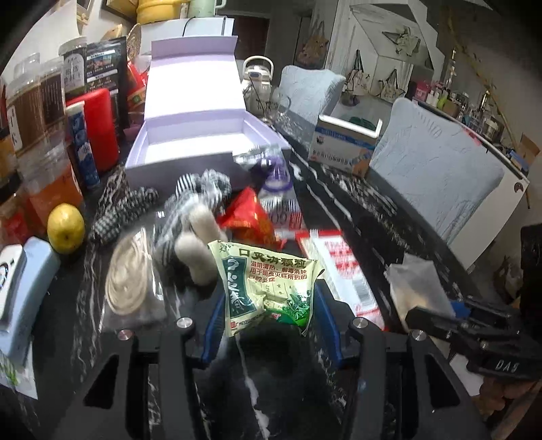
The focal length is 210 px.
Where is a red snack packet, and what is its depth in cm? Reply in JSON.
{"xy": [251, 226], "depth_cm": 17.5}
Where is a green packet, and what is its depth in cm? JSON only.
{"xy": [264, 281], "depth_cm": 11.3}
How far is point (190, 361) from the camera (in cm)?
6.3
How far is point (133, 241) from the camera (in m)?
0.155
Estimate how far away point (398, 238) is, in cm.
25.5
